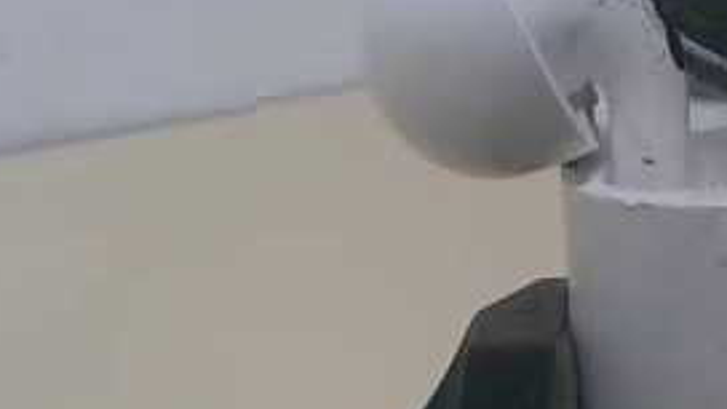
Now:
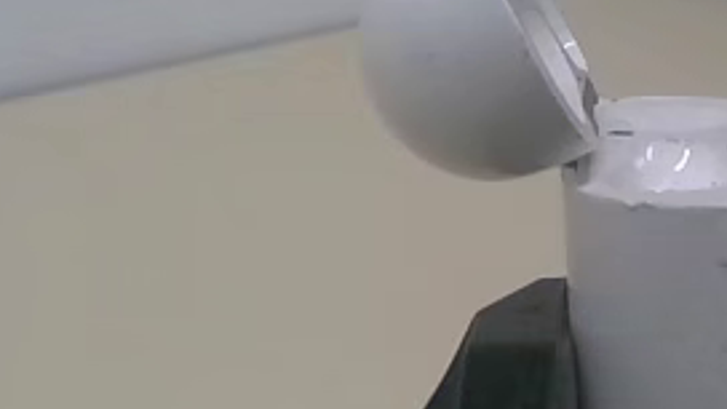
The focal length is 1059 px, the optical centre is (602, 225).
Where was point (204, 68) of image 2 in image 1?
[106, 151]
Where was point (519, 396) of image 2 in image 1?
on the gripper
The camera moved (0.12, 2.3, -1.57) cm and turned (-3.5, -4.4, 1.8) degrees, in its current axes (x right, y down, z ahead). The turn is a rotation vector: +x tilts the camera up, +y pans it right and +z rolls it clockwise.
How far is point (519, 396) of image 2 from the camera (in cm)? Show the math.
In image 1: it moves with the camera, so can't triangulate
Depth ≈ 7.3 cm
